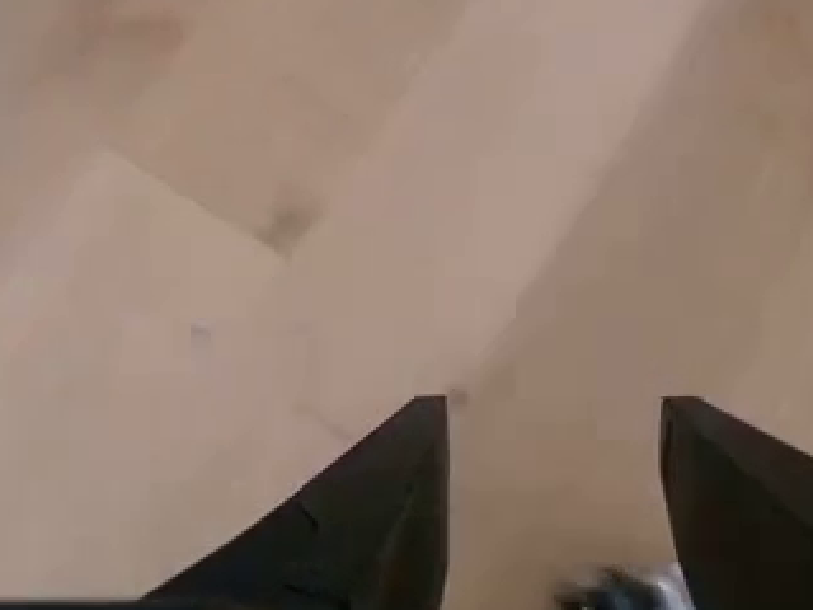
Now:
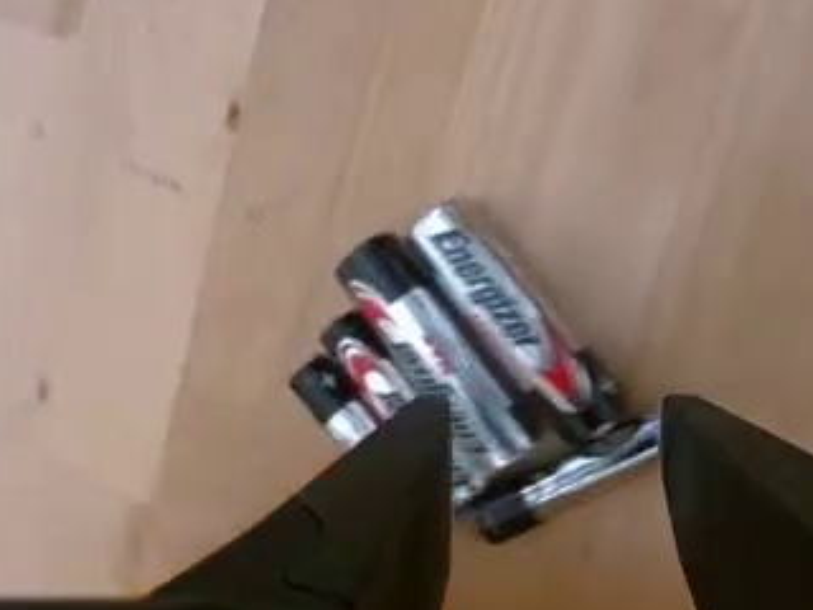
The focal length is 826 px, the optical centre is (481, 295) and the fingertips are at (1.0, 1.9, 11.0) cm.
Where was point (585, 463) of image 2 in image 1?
out of view
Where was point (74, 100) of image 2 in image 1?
[264, 318]
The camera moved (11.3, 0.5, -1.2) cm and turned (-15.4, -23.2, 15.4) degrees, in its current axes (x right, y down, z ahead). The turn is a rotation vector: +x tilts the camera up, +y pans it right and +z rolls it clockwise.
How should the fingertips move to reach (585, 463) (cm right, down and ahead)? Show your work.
In image 1: out of view, so can't triangulate
Depth ≈ 14.7 cm
Right of the camera = (x − centre x) × depth / focal length = (585 − 481) × 14.7 / 826 = 1.9 cm
Down from the camera = (y − centre y) × depth / focal length = (463 − 295) × 14.7 / 826 = 3.0 cm
Offset = (right, down, depth) − fingertips = (1.9, 3.0, 14.7) − (1.0, 1.9, 11.0) = (0.9, 1.1, 3.7) cm
Between the fingers? no
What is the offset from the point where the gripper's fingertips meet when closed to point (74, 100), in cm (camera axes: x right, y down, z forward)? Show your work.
In image 1: (264, 318)
Lens distortion: small
With the camera's turn undone = (264, 318) rotated by (15.4, 23.2, -15.4) degrees = (584, 106)
Disparity in x = 584 − 74 = 510 px
Pixels from centre = 584 − 481 = 103 px
Depth = (focal length × move right − pixels from centre × move ahead) / disparity = (826 × 11.3 − 103 × (-1.2)) / 510 = (9333.8 − (-123.6)) / 510 = 9457.4 / 510 = 18.5 cm
Right of the camera = (x − centre x) × depth / focal length = (74 − 481) × 18.5 / 826 = -9.1 cm
Down from the camera = (y − centre y) × depth / focal length = (100 − 295) × 18.5 / 826 = -4.4 cm
Offset = (right, down, depth) − fingertips = (-9.1, -4.4, 18.5) − (1.0, 1.9, 11.0) = (-10.1, -6.3, 7.5) cm
Between the fingers? no
